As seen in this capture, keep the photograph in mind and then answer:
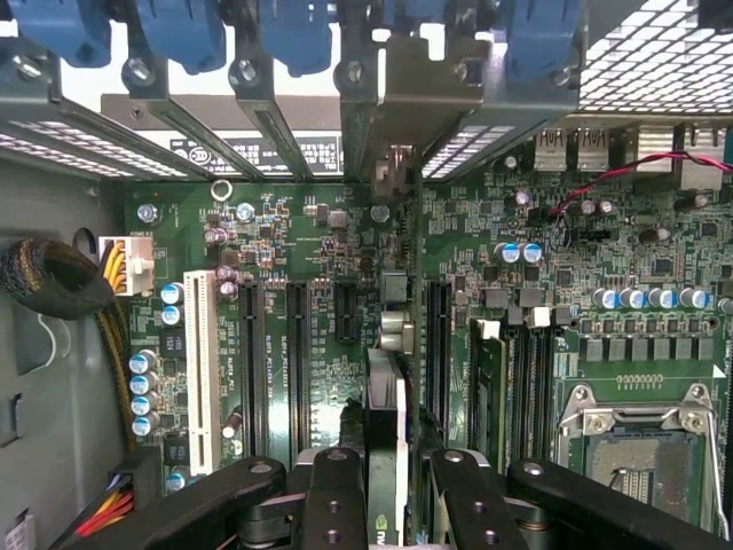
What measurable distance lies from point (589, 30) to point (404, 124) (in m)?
0.044

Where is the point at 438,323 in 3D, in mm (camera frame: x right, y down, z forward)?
(32, 19, 197)

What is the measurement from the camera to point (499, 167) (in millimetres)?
196

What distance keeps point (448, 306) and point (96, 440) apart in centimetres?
15.6

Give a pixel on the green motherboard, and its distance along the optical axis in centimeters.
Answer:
(481, 245), 20.0 centimeters

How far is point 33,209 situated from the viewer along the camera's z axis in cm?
14.7

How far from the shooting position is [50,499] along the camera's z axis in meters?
0.157

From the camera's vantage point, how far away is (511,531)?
0.241 ft

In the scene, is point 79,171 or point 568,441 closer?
point 79,171

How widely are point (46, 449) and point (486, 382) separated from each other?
0.167 m

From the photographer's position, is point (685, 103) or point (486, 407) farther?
point (486, 407)

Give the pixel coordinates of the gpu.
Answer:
[386,395]

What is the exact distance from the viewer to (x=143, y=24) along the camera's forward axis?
7.2 centimetres

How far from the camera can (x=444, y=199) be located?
0.198 meters

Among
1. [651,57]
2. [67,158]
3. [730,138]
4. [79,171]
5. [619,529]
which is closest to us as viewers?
[619,529]

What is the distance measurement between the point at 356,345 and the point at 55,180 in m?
0.131

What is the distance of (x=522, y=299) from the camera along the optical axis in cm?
19.8

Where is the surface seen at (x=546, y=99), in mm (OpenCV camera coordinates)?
(36, -36, 88)

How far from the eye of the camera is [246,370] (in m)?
0.199
